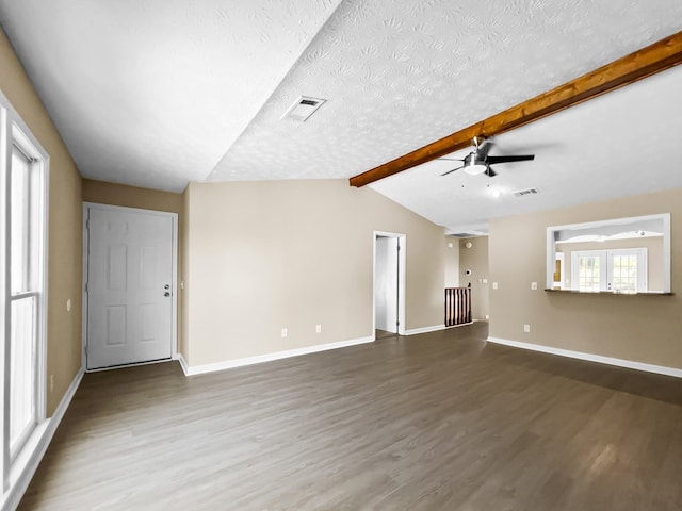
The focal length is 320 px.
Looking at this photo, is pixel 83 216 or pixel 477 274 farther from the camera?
pixel 477 274

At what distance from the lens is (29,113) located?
1.96 m

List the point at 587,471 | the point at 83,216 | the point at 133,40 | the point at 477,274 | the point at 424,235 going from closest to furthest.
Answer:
1. the point at 133,40
2. the point at 587,471
3. the point at 83,216
4. the point at 424,235
5. the point at 477,274

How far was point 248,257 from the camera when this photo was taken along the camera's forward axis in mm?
4430

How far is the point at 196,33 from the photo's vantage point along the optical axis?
1.58 m

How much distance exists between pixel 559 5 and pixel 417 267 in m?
5.09

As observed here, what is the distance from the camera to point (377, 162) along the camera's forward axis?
177 inches

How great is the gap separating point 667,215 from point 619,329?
1.66m

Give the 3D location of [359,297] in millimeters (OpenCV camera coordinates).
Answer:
(329, 744, 5629)

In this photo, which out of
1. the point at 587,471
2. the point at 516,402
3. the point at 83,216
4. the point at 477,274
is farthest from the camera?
the point at 477,274

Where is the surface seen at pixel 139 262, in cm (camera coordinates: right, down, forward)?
(-274, 9, 433)

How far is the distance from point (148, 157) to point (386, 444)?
3415mm

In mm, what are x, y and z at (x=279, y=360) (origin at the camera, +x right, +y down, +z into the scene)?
(-877, 1503, 4562)

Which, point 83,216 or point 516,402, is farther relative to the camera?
point 83,216

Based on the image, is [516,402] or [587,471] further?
[516,402]

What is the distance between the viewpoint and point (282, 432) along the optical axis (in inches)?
103

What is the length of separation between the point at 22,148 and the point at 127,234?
7.81ft

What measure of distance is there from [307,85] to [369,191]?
140 inches

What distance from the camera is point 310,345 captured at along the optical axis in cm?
501

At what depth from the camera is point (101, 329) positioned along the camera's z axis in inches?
161

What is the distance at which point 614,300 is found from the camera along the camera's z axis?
4.62 m

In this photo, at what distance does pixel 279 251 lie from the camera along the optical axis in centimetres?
471

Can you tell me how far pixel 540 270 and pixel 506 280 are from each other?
24.7 inches
